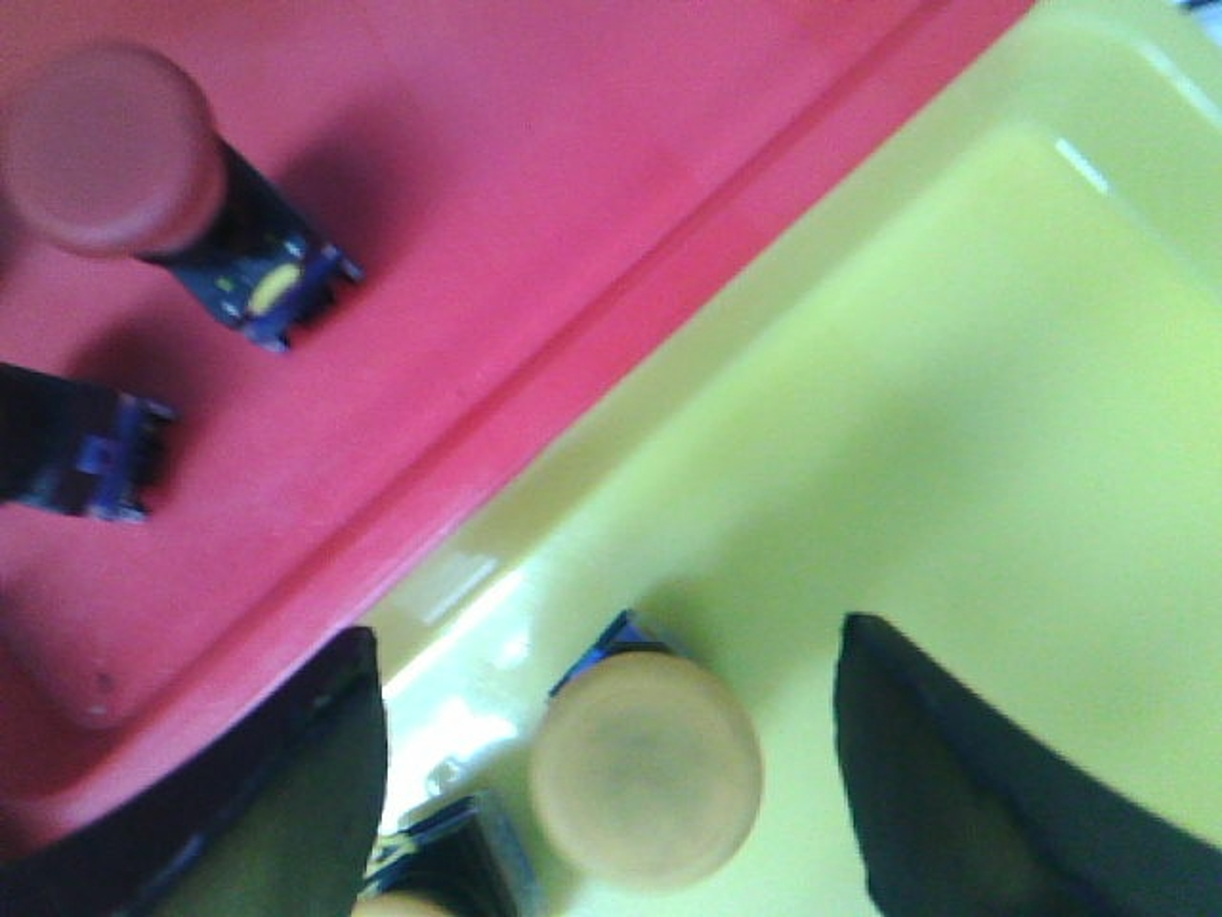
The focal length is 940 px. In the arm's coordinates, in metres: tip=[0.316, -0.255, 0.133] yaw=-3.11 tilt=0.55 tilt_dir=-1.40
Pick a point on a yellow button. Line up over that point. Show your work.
Yellow button: pixel (644, 770)
Going straight down, the gripper lands at: (648, 673)
Error right in the image ≈ -0.001 m
Error up in the image ≈ -0.015 m
Image right, in the arm's axes = (cos(yaw), sin(yaw)) = (cos(-3.11), sin(-3.11)) = (-1.000, -0.032)
Image up, in the arm's axes = (-sin(yaw), cos(yaw)) = (0.032, -1.000)
Move = error right * image right + error up * image up = -0.001 * (-1.000, -0.032) + (-0.015) * (0.032, -1.000) = (0.001, 0.015) m
New position = tip + move = (0.316, -0.255) + (0.001, 0.015) = (0.317, -0.240) m
Length of the move = sqrt(0.001^2 + 0.015^2) = 0.015 m
Already lined up (within 0.02 m)? 0.015 < 0.02, so yes
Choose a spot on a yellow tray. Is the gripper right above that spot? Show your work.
Yellow tray: pixel (955, 421)
Going straight down, the gripper lands at: (648, 673)
Error right in the image ≈ 0.072 m
Error up in the image ≈ 0.055 m
Image right, in the arm's axes = (cos(yaw), sin(yaw)) = (cos(-3.11), sin(-3.11)) = (-1.000, -0.032)
Image up, in the arm's axes = (-sin(yaw), cos(yaw)) = (0.032, -1.000)
Move = error right * image right + error up * image up = 0.072 * (-1.000, -0.032) + 0.055 * (0.032, -1.000) = (-0.070, -0.057) m
New position = tip + move = (0.316, -0.255) + (-0.070, -0.057) = (0.246, -0.312) m
Length of the move = sqrt((-0.070)^2 + (-0.057)^2) = 0.090 m
Lined up (within 0.02 m)? 0.090 >= 0.02, so no
